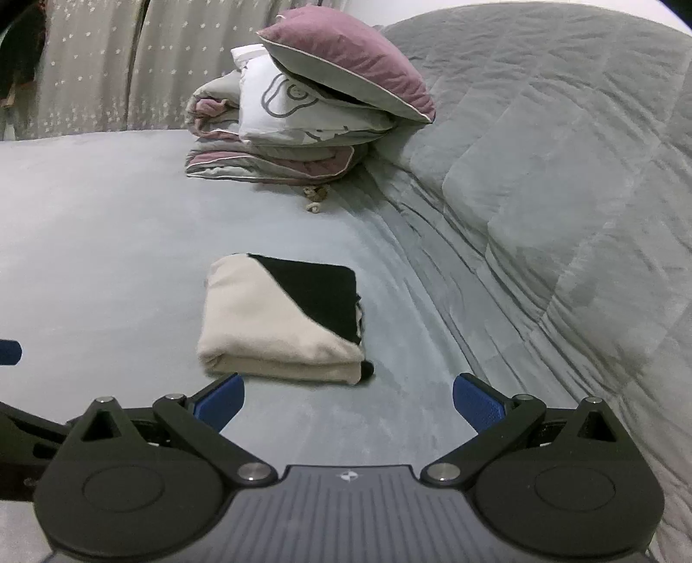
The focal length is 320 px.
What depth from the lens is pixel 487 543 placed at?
0.036 meters

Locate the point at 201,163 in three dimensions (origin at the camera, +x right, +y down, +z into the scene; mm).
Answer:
(-404, -374, 764)

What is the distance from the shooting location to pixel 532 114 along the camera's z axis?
40.4 cm

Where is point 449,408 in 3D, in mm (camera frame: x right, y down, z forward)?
(125, 134, 372)

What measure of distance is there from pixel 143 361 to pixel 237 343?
0.126m

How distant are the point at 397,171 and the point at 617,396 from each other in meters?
0.637

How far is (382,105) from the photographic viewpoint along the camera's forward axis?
632 mm

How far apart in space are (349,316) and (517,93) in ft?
1.627

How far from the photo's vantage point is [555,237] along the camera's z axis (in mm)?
342

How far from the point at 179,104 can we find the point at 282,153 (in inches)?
67.03

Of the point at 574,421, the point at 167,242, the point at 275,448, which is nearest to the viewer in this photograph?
the point at 574,421

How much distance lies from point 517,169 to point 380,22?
1.535 metres

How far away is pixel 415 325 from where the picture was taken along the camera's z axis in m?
0.472

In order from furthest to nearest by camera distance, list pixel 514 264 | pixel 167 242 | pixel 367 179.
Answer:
pixel 367 179 > pixel 167 242 > pixel 514 264

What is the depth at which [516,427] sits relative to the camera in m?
0.070

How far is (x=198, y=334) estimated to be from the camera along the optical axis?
37.6 centimetres

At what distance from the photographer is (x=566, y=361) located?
321 mm

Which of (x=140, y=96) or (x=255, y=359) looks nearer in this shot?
(x=255, y=359)

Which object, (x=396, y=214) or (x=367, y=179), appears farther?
(x=367, y=179)

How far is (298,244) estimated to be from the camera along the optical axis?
23.33 inches

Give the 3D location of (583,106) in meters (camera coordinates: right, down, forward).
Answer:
(0.354, -0.292, 0.323)

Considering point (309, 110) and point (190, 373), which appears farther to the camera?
point (309, 110)

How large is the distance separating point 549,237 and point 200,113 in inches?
34.20
